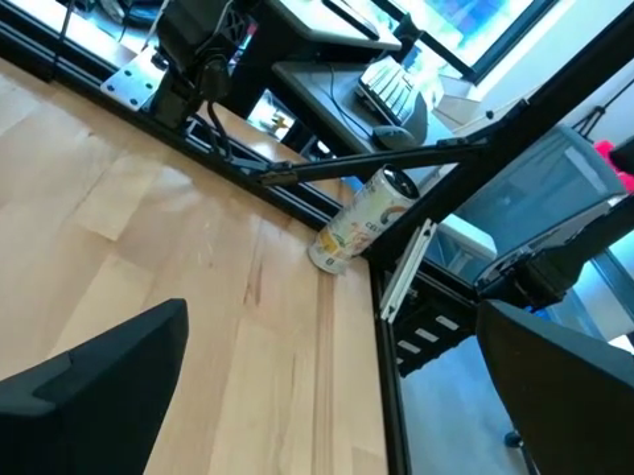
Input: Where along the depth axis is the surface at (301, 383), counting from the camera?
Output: approx. 42.5 cm
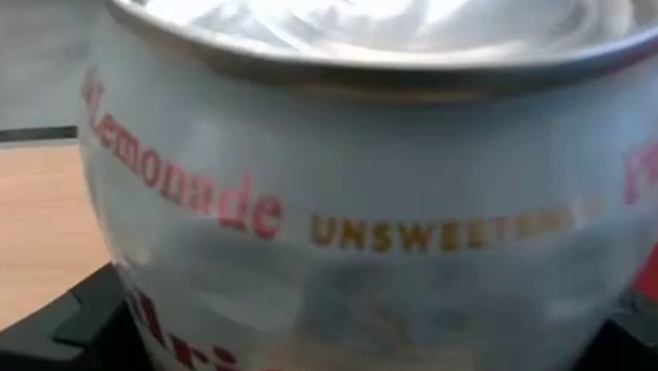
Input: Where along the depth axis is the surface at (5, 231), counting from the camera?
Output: approx. 20.0 cm
